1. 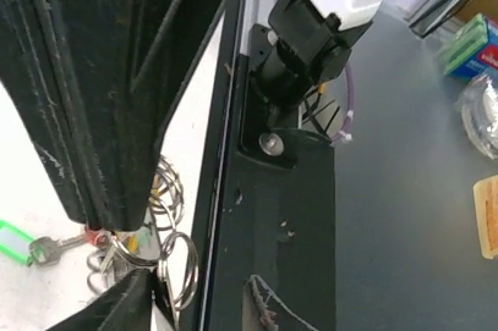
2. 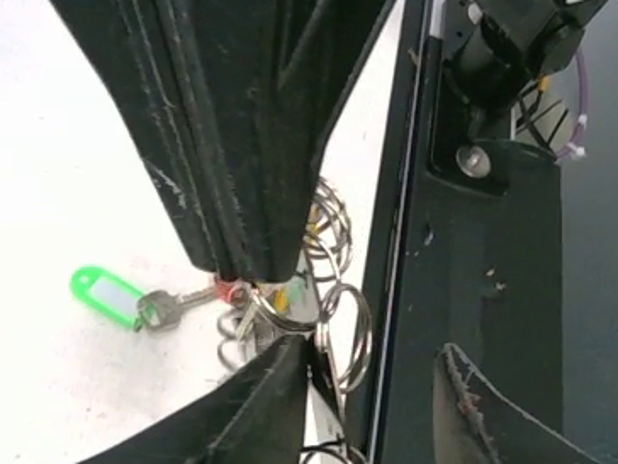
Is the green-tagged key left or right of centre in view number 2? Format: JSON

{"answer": "left"}

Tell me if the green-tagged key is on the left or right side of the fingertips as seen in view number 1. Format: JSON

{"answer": "left"}

